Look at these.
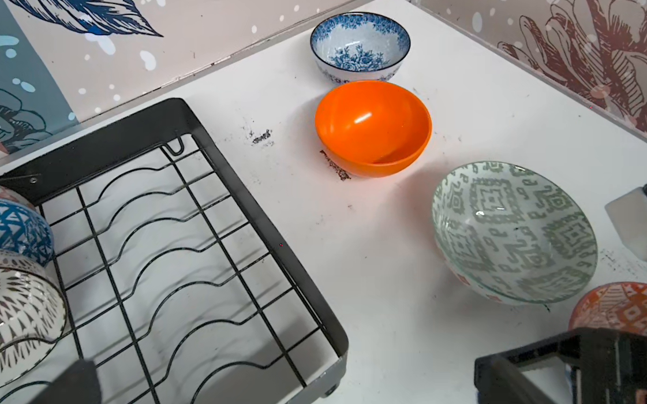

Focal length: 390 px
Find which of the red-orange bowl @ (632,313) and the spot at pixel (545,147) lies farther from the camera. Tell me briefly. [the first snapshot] The spot at pixel (545,147), I'd say.
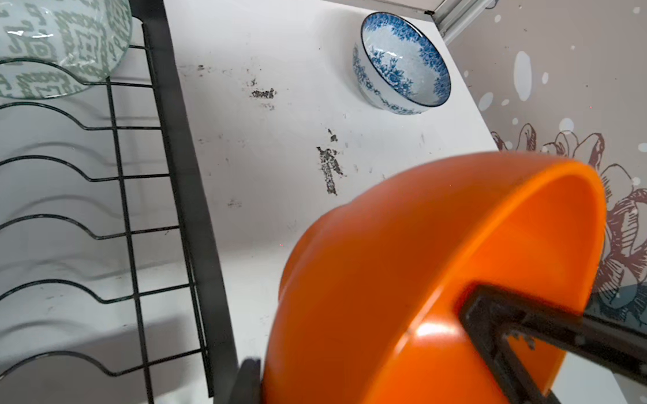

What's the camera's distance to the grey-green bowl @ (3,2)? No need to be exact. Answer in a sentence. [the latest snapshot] The grey-green bowl @ (3,2) sits about 23 cm away.
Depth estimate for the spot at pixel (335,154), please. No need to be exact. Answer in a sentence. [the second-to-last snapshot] The depth is 36 cm.
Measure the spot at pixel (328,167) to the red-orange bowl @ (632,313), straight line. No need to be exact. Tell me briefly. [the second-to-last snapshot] Just about 26 cm.
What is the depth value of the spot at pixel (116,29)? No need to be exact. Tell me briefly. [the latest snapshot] Around 25 cm.
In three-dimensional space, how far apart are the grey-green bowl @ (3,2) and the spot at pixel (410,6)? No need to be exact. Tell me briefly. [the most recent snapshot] Close to 55 cm.
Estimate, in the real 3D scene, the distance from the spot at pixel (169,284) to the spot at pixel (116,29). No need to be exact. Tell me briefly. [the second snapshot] Somewhere around 17 cm.
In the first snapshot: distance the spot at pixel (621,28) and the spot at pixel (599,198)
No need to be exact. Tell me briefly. 22 cm or so.
